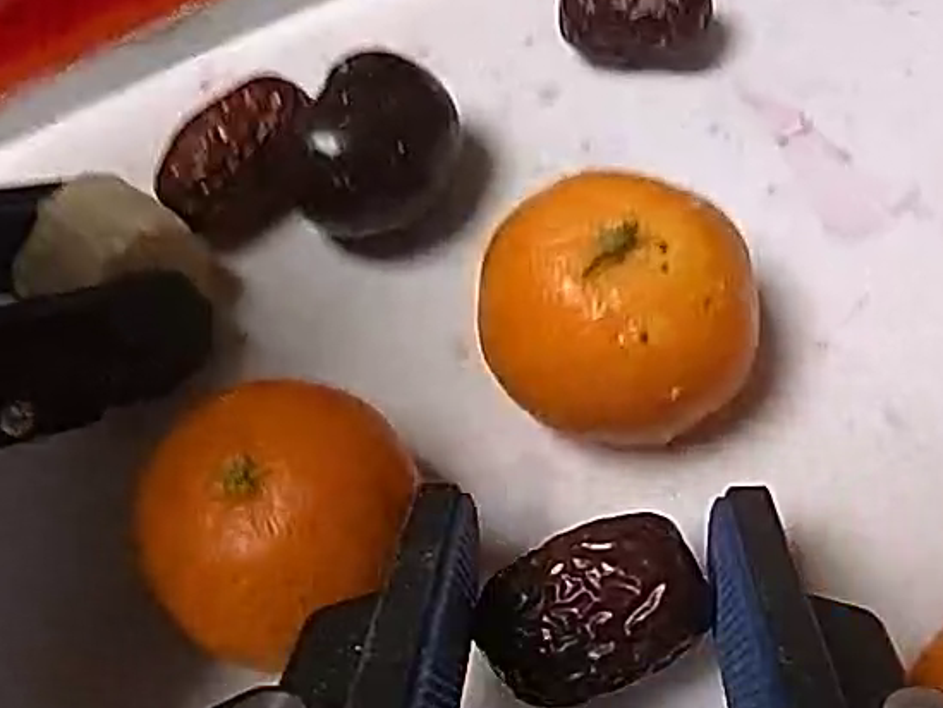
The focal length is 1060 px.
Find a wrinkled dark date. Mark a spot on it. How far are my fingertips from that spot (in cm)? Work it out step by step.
Where the fingertips would meet: at (594, 537), depth ~ 12.9 cm
Wrinkled dark date: at (579, 619), depth ~ 11.4 cm
Ahead = object depth - fingertip depth = 11.4 - 12.9 = -1.5 cm
Right of the fingertips ~ -0.2 cm
Down from the fingertips ~ 0.6 cm
Total distance = sqrt(ahead**2 + right**2 + down**2) = sqrt((-1.5)**2 + (-0.2)**2 + 0.6**2) = 1.6 cm
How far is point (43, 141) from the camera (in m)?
0.195
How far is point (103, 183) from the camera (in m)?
0.157
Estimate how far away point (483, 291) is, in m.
0.136
